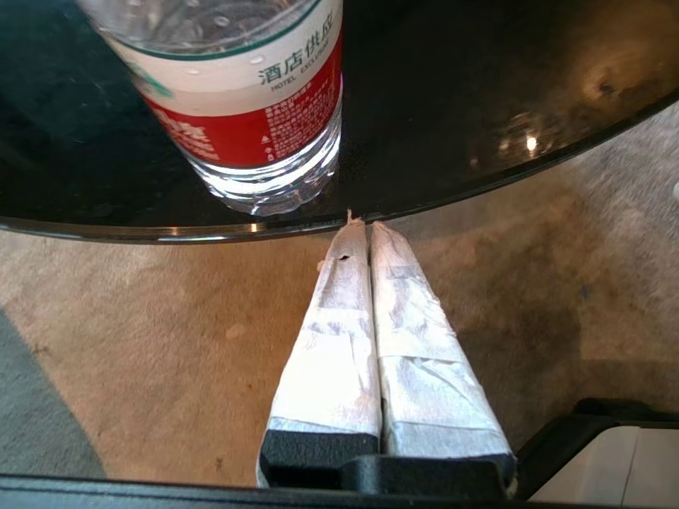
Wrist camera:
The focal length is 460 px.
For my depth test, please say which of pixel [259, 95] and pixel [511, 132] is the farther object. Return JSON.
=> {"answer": "pixel [511, 132]"}
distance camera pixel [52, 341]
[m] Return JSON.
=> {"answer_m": 0.63}
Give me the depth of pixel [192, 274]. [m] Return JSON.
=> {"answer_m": 0.65}
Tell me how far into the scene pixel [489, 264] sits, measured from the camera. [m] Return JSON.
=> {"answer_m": 0.67}
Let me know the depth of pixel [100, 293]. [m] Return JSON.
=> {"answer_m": 0.64}
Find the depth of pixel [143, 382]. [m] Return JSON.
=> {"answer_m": 0.62}
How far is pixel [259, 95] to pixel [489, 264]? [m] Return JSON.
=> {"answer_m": 0.60}
